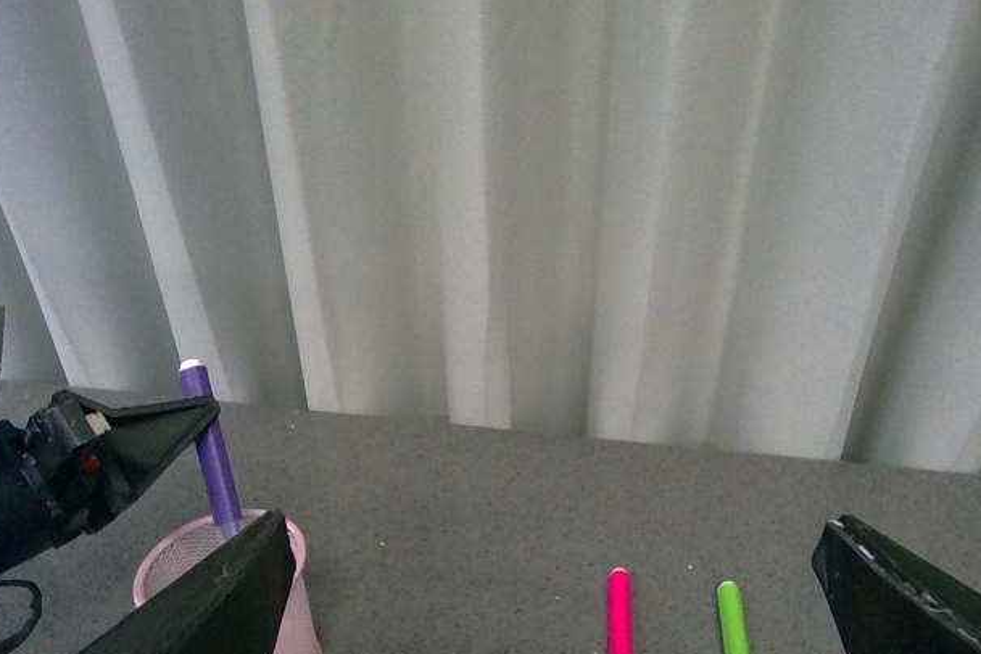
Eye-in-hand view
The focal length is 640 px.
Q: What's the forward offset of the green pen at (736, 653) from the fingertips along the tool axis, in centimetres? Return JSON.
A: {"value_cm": 19}
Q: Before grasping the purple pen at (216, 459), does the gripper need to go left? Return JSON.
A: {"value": true}
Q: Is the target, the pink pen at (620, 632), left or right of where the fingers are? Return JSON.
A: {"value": "right"}
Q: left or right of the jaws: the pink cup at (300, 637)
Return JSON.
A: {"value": "left"}
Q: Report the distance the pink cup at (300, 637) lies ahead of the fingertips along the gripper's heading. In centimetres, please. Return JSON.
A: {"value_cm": 18}
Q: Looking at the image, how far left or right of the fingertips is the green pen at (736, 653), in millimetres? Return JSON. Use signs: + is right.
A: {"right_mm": 146}
